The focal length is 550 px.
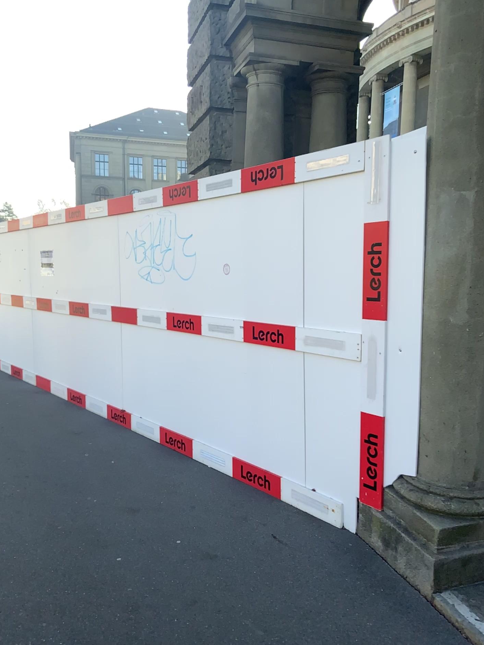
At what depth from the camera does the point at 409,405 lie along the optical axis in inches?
108

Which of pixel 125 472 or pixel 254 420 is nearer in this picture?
pixel 254 420

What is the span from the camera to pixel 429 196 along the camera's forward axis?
2581 millimetres

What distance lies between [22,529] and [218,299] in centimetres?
189

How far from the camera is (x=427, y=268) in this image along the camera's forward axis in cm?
261

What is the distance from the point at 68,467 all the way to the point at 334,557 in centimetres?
214

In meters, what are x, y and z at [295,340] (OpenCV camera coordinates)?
(0.33, 0.11, 3.32)

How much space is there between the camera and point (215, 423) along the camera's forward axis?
4.06 metres

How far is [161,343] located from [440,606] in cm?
290

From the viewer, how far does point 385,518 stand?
2.78m

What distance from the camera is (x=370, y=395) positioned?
2.90 m

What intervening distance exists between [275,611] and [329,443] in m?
1.02

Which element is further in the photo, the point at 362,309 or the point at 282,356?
the point at 282,356

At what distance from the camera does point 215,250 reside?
12.8 ft

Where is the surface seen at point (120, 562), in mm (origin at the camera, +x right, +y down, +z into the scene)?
(-615, 1215, 2787)

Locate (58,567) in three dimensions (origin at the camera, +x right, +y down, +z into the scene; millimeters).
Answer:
(-912, 1219, 2736)

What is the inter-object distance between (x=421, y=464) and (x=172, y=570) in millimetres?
1341

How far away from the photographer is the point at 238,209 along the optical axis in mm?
3651

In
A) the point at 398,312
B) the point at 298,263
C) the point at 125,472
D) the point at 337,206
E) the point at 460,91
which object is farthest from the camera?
the point at 125,472

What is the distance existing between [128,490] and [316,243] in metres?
2.04

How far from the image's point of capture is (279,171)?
3317 mm

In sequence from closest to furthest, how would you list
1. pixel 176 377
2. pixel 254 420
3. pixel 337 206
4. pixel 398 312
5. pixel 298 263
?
pixel 398 312
pixel 337 206
pixel 298 263
pixel 254 420
pixel 176 377

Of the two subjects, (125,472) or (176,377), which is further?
(176,377)
